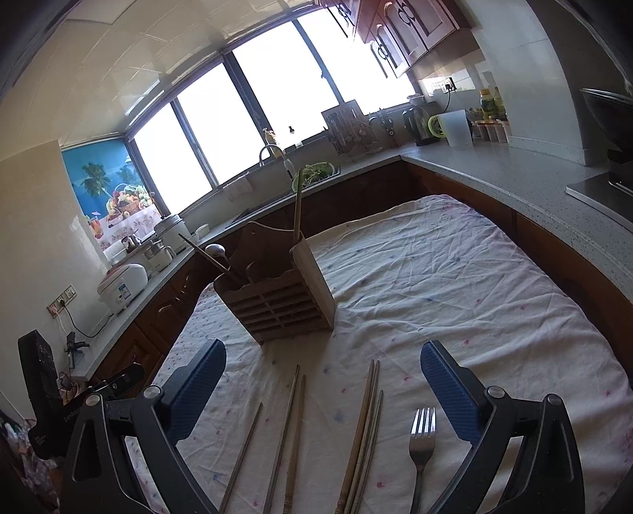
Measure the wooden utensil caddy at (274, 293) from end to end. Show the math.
Actual size ≈ 18.7 cm
Edges: (243, 229), (294, 335)
Size in pixels = √((294 − 243)² + (335 − 229)²) = 118 px
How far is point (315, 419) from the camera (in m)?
0.242
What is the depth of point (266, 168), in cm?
173.1
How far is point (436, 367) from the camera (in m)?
0.090
